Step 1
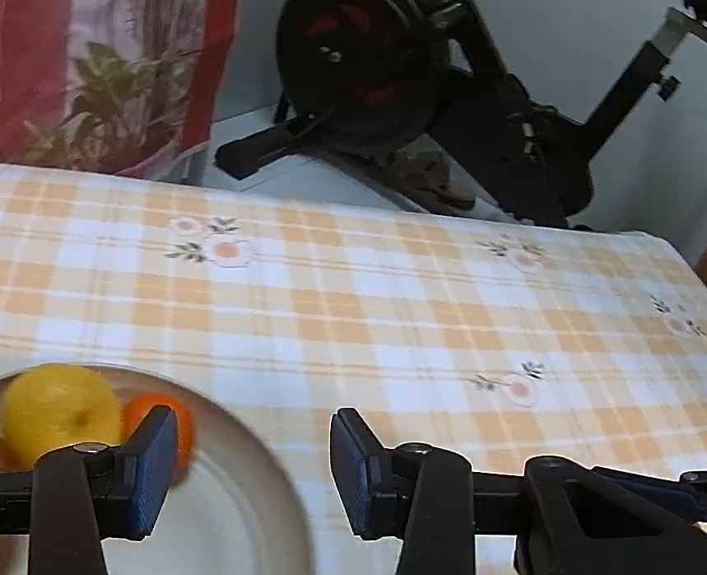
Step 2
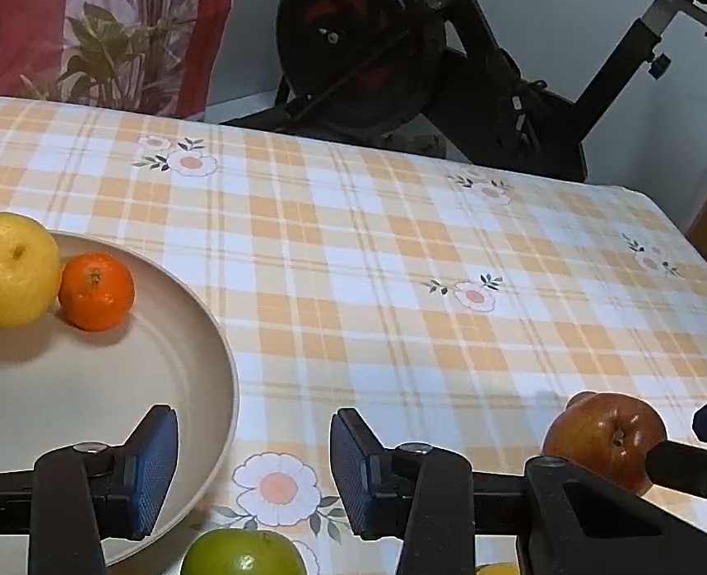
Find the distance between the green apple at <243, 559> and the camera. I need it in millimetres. 191mm
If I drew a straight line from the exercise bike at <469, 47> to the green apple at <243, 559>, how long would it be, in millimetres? 1271mm
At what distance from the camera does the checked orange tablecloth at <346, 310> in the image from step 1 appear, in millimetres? 426mm
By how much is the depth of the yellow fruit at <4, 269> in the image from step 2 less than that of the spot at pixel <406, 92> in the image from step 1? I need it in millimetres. 1128mm
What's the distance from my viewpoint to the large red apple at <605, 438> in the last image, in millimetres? 275mm
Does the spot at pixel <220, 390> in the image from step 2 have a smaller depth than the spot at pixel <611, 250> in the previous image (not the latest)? Yes
